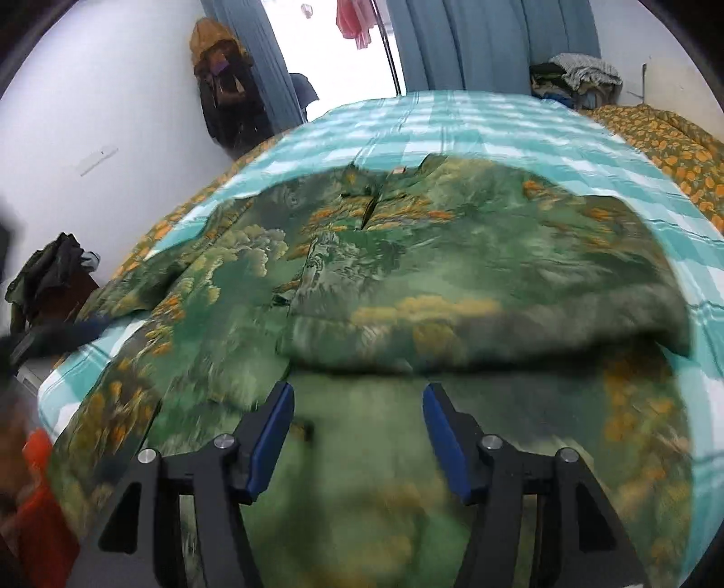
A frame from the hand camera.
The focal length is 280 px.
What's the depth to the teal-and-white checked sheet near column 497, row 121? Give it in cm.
approximately 63.6 cm
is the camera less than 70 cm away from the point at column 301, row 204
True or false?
true
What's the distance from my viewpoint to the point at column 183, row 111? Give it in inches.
approximately 51.3 in
